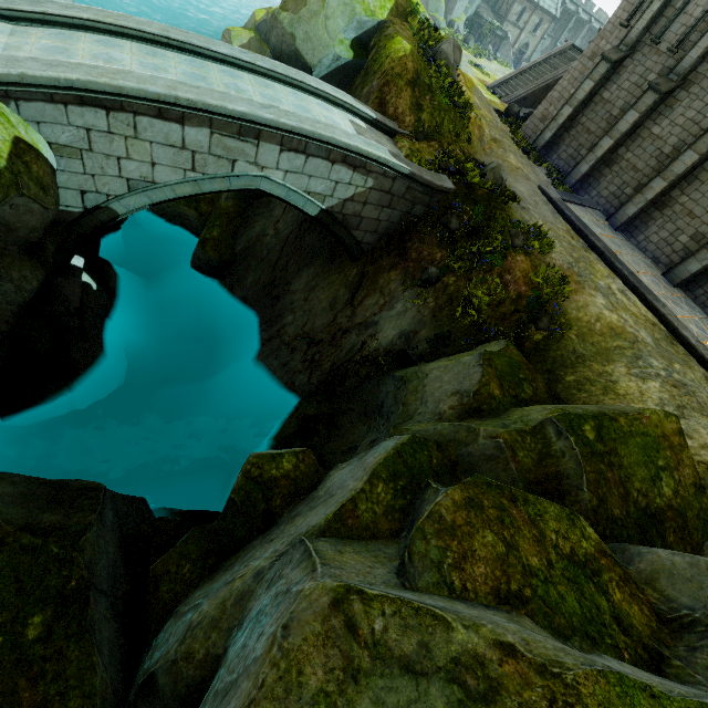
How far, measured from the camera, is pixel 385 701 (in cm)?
256

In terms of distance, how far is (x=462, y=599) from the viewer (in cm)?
365

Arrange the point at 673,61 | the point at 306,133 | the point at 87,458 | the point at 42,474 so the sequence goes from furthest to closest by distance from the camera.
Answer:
1. the point at 673,61
2. the point at 87,458
3. the point at 42,474
4. the point at 306,133

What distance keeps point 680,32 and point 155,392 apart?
2548 centimetres

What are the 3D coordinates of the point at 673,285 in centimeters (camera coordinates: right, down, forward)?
(1252, -267, 1389)

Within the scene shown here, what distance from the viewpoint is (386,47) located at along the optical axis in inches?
511

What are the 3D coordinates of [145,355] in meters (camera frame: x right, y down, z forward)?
(-8.59, 0.07, 14.59)

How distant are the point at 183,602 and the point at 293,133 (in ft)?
32.8

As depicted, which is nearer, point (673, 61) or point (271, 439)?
point (271, 439)

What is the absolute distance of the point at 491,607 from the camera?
359cm

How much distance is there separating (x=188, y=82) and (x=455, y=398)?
29.7ft

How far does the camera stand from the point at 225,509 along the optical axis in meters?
7.17

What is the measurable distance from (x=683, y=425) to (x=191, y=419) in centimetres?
1506

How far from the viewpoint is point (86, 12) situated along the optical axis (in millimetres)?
8094

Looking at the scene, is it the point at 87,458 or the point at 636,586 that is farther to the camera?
the point at 87,458

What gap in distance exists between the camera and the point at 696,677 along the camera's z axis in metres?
3.71

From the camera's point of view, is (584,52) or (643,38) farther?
(584,52)

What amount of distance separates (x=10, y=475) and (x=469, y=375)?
32.6 feet

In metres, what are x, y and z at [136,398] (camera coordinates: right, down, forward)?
(-8.50, 1.75, 13.84)

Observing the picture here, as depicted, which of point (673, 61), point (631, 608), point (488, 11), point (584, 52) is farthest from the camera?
point (488, 11)

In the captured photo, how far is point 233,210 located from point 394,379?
10661 millimetres

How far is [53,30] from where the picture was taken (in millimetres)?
8000

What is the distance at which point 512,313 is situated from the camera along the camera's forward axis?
35.3 feet
